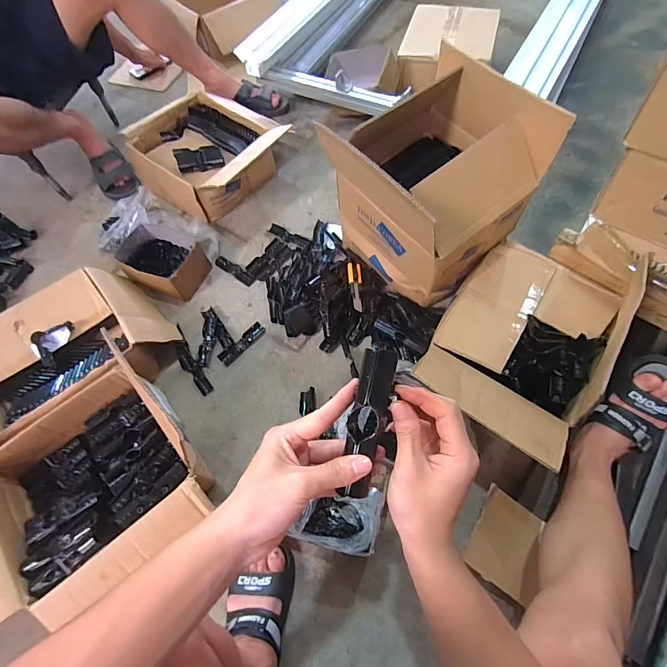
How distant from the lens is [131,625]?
0.26m

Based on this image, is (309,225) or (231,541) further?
(309,225)

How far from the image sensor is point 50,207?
1.18 meters

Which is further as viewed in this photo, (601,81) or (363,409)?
(601,81)

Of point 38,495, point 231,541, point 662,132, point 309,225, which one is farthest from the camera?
point 309,225

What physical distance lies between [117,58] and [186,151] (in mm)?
755

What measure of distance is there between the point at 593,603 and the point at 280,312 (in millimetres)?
759

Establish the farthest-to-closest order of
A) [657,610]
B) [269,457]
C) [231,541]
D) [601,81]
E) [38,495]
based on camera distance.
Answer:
[601,81]
[38,495]
[657,610]
[269,457]
[231,541]

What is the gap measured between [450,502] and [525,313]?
0.57 metres

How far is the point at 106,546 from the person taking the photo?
616 mm

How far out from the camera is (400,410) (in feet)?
1.08

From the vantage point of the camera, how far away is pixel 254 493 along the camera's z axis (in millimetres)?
294

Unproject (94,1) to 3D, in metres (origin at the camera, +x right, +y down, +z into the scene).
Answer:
(-0.613, -0.847, 1.011)

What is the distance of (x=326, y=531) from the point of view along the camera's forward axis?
706 mm

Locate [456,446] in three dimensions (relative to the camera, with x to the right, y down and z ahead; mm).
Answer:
(100, 93, 310)

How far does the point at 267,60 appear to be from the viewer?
1180 millimetres

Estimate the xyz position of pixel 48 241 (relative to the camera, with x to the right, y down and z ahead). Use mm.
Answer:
(-844, -270, 1140)

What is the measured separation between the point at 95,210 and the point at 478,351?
115.7 cm

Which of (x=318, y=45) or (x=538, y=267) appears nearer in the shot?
(x=538, y=267)

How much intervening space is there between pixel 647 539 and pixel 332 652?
58.5cm

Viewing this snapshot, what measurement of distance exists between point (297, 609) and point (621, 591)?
50.1cm

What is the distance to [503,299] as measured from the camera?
2.582ft

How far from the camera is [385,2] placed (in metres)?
1.63
